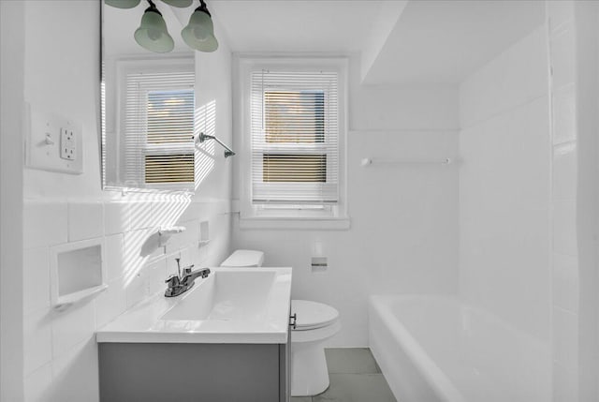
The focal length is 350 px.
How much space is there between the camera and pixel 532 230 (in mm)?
1895

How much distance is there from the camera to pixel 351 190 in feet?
8.62

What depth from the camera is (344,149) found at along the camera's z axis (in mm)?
2660

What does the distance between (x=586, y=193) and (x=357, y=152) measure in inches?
73.5

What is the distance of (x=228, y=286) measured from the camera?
5.54 ft

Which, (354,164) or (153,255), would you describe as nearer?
(153,255)

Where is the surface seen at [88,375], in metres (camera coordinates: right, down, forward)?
(-0.52, 0.43, 0.87)

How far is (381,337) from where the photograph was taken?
227 cm

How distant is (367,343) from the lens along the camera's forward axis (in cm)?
262

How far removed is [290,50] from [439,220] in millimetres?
1711

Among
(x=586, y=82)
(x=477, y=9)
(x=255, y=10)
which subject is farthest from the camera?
(x=255, y=10)

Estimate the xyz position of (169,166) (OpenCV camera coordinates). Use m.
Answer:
(-0.51, -0.14, 1.36)

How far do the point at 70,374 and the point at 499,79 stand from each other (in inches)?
97.6

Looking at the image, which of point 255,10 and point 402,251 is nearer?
point 255,10

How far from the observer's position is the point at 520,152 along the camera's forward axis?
196 cm

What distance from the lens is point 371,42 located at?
91.7 inches

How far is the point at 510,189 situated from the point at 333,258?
4.08 feet

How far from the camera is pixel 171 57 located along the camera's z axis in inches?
54.0

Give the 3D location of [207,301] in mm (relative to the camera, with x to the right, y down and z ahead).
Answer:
(-396, 430, 1494)

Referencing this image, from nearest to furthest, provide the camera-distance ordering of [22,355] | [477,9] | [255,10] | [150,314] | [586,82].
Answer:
[22,355] < [586,82] < [150,314] < [477,9] < [255,10]

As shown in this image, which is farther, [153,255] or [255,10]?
[255,10]

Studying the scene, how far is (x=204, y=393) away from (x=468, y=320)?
6.76 ft

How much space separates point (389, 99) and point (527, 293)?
1.56 metres
